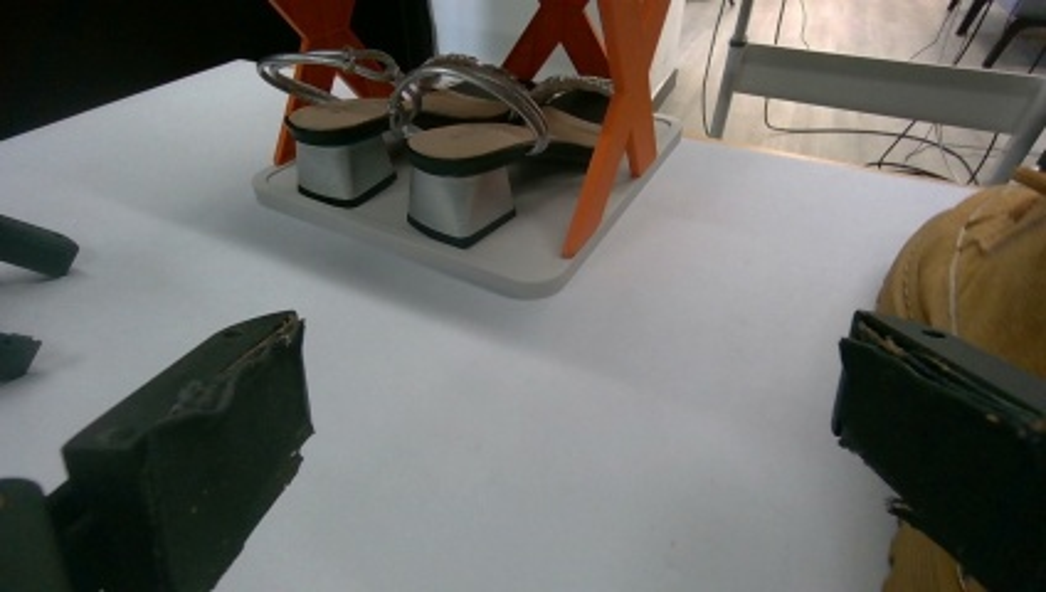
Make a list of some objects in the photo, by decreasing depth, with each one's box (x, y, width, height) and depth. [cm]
gray metal chair: [710, 0, 336, 185]; 133.4 cm
silver heeled sandal: [257, 49, 145, 158]; 32.9 cm
silver heeled sandal: [390, 57, 158, 192]; 29.0 cm

